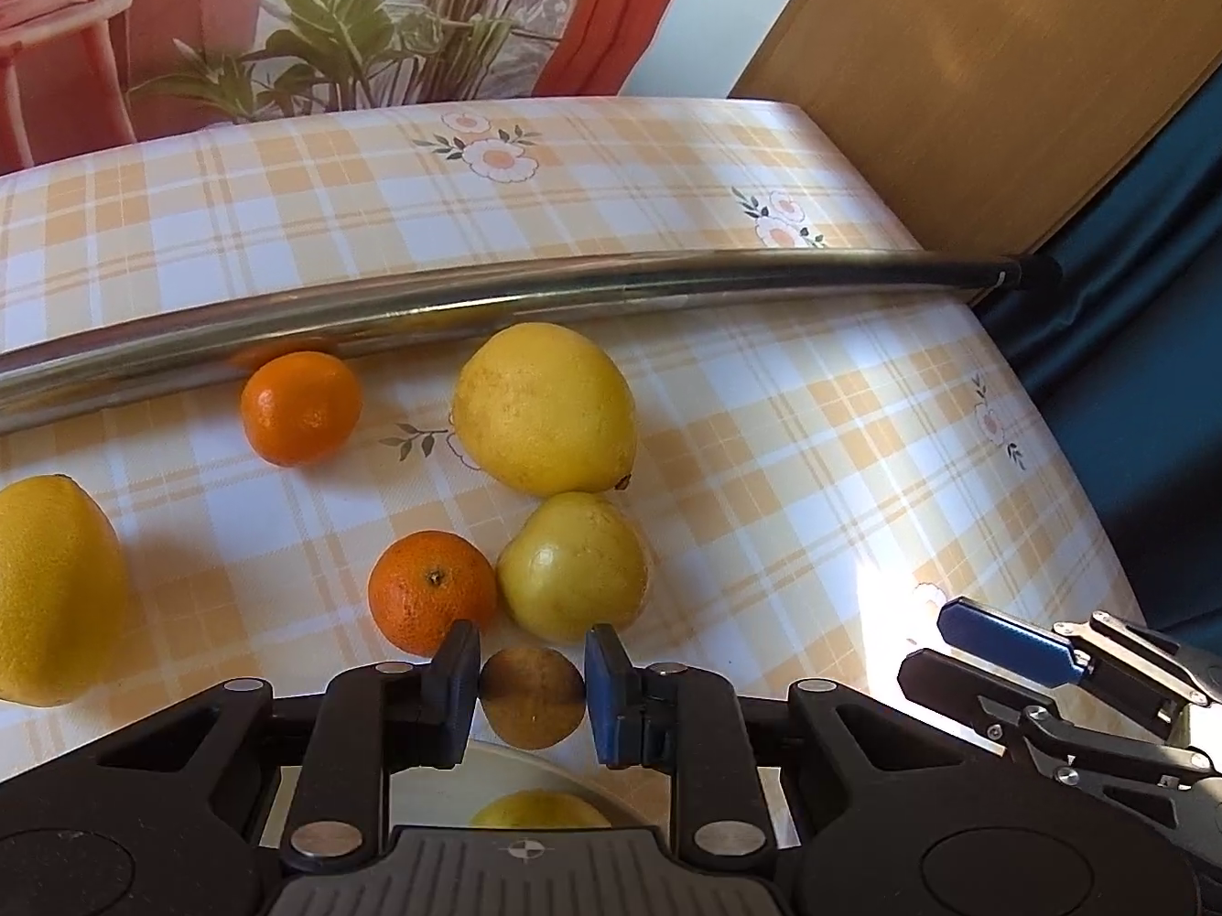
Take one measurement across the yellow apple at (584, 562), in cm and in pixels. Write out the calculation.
Physical size ≈ 4.4 cm
Endpoints: (501, 588), (644, 544)
Size in the image = √((644 - 501)² + (588 - 544)²) = 150 px
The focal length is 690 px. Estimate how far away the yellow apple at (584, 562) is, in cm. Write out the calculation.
Distance = focal length · physical size / size in the image = 690 · 4.4 / 150 = 20.2 cm
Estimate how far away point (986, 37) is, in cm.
36.3
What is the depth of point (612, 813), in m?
0.175
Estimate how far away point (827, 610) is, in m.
0.261
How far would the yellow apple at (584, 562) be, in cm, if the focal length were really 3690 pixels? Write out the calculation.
Distance = focal length · physical size / size in the image = 3690 · 4.4 / 150 = 108.2 cm
